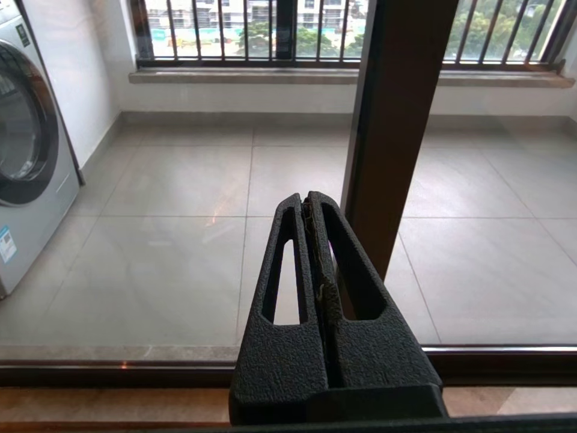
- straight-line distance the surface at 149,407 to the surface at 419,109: 94.0 centimetres
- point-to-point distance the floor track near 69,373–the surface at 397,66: 106.0 centimetres
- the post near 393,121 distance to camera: 52.2 centimetres
